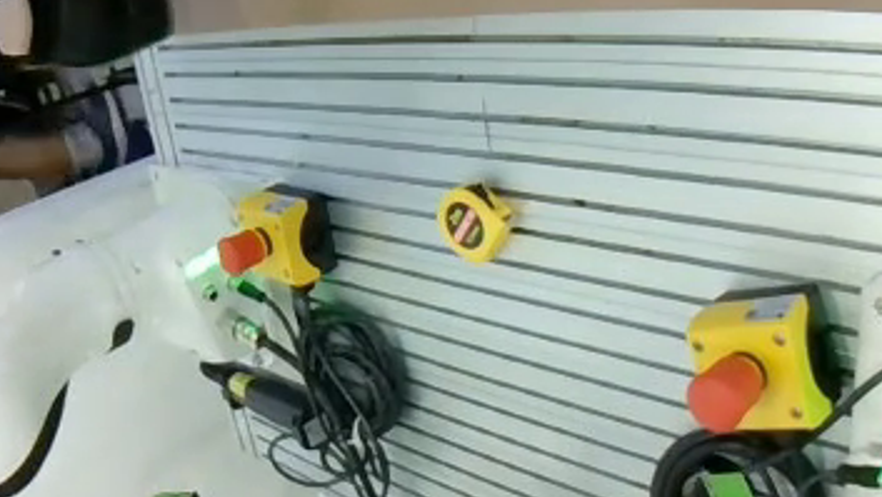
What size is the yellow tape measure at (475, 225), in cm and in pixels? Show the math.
Physical size ≈ 6.0 cm
Opposite edges: (475, 186), (475, 260)
Size in the image = 260 - 186 = 74 px
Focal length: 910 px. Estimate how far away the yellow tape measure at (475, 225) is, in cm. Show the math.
Depth = focal length · physical size / size in the image = 910 · 6.0 / 74 = 73.8 cm
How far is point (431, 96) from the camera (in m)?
0.717
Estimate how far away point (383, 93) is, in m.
0.755
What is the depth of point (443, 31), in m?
0.680
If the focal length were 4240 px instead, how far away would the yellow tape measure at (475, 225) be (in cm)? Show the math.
Depth = focal length · physical size / size in the image = 4240 · 6.0 / 74 = 343.8 cm
